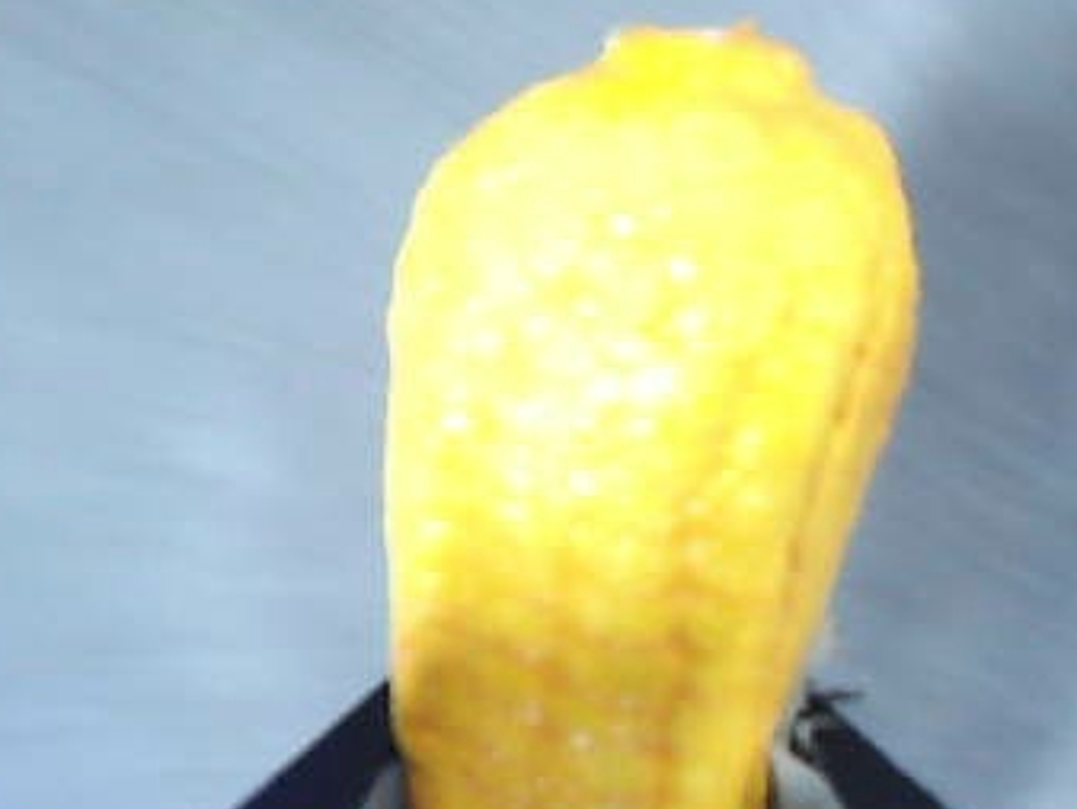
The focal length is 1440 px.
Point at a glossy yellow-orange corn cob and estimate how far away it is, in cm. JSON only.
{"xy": [656, 292], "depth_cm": 10.3}
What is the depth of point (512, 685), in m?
0.110
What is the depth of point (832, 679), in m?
0.220
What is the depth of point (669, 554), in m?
0.106
